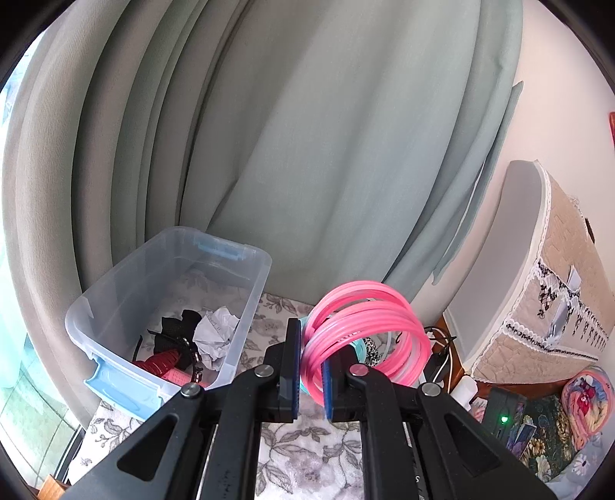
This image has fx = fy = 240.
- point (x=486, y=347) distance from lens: 14 inches
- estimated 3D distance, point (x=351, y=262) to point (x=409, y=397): 16 inches
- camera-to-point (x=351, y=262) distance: 19 inches
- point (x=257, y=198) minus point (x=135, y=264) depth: 6 inches
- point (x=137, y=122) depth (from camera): 9 inches
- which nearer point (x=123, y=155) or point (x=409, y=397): point (x=409, y=397)
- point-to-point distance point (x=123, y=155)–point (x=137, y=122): 2 inches
